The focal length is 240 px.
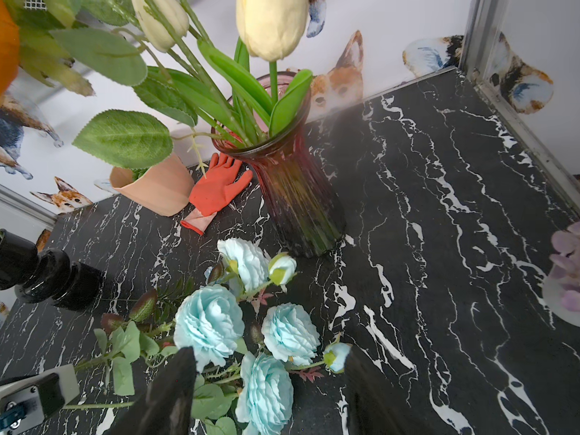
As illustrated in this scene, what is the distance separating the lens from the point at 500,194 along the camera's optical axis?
1.085ft

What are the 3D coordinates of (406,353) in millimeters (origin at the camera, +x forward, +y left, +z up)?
(279, -127, -140)

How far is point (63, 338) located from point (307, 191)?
581 mm

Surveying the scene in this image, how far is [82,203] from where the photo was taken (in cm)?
72.3

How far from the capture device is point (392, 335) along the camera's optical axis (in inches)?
11.42

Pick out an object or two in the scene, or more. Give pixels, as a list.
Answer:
- dark red glass vase [294,199]

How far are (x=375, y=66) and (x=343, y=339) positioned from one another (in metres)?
0.461

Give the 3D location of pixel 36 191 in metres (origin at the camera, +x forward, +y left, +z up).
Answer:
(0.671, 0.768, 0.074)

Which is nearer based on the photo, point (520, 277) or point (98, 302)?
point (520, 277)

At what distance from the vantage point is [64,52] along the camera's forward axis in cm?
12.0

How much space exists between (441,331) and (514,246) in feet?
0.409

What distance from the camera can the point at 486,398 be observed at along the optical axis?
0.244 metres

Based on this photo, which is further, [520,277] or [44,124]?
[44,124]

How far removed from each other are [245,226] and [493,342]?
0.355 m

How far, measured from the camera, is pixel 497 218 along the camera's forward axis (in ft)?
1.041

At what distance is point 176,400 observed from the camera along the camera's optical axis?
65 millimetres

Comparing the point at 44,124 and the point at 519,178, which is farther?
the point at 44,124

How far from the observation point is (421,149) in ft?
1.318
